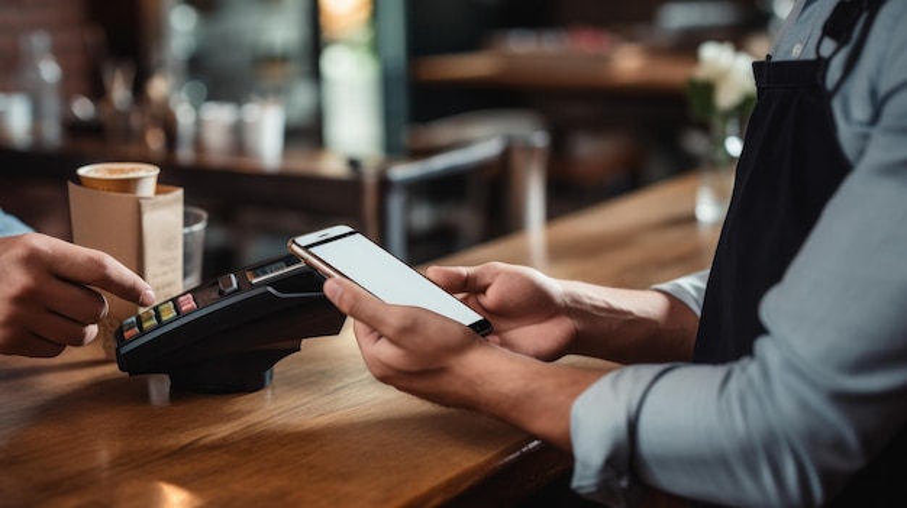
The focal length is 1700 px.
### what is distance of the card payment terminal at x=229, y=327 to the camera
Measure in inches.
51.3 in

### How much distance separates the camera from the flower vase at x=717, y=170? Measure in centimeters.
213.1 cm

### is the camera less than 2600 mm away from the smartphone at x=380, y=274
yep

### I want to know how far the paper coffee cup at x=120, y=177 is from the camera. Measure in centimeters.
138.1 cm

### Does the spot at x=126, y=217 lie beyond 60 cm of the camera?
yep

